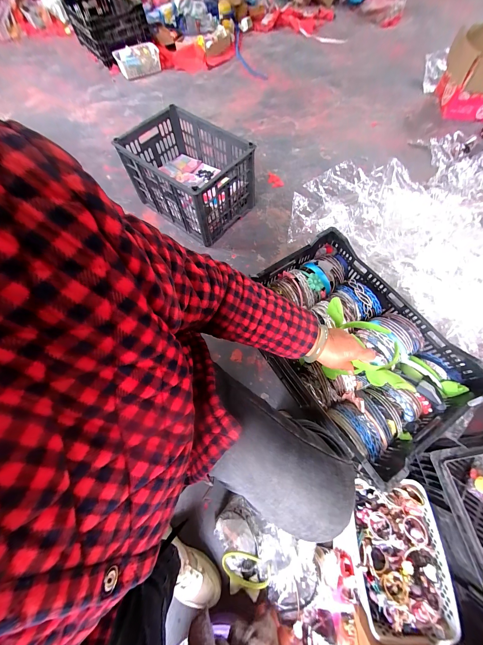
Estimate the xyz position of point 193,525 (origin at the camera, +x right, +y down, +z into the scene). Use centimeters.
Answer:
(-13.6, 57.2, 64.8)

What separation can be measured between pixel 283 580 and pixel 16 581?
0.728 meters

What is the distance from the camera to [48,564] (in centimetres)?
13.8

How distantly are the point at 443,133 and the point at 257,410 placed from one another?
182.3 centimetres

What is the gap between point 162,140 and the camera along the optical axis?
43.03 inches

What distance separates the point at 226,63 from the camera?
1.754 metres

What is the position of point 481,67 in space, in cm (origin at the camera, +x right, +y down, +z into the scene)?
(123.7, -131.2, 118.4)

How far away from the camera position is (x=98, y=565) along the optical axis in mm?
170

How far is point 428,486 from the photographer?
56.4 cm

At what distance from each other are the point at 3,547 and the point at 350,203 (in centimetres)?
105.9

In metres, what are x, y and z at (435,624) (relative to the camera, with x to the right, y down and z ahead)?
(0.422, 0.656, 0.499)

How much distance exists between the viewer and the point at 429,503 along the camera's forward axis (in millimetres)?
581

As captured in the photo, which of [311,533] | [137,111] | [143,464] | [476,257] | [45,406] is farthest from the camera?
[137,111]

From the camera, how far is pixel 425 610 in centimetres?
50.6

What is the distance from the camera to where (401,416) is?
59.3cm

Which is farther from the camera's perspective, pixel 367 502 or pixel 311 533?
pixel 367 502

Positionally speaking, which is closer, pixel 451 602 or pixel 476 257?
pixel 451 602

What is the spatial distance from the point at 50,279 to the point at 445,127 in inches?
78.27

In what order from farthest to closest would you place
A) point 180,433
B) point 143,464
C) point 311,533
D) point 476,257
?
point 476,257
point 311,533
point 180,433
point 143,464

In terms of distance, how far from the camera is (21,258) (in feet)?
0.391

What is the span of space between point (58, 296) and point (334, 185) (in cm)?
134.3

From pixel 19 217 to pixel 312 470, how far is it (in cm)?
35.3

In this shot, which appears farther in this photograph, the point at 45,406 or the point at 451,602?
the point at 451,602
